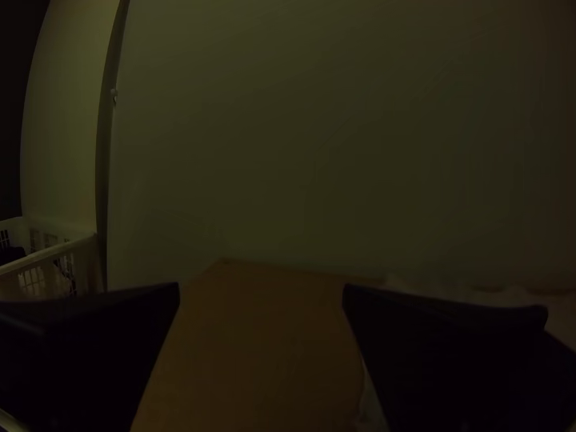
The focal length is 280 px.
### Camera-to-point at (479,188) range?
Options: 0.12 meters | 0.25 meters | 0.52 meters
0.52 meters

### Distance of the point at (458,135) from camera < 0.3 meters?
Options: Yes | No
No

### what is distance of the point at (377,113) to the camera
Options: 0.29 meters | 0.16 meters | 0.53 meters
0.53 meters

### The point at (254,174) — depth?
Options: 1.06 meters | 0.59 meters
0.59 meters

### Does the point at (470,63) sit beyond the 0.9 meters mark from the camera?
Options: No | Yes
No

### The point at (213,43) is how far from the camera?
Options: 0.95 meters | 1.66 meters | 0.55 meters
0.55 meters

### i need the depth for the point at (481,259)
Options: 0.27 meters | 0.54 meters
0.54 meters

